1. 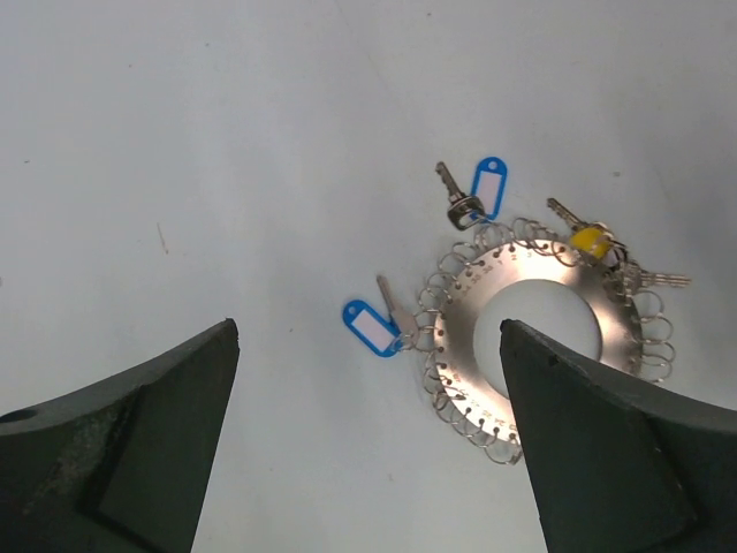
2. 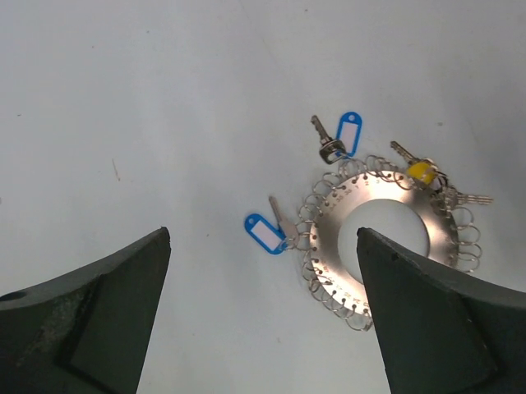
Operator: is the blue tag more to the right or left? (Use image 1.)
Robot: Right
